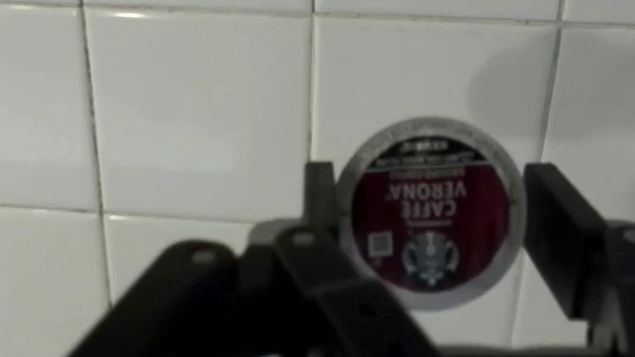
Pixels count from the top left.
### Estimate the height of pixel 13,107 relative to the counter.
0.0 centimeters.

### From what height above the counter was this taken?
30.7 centimeters.

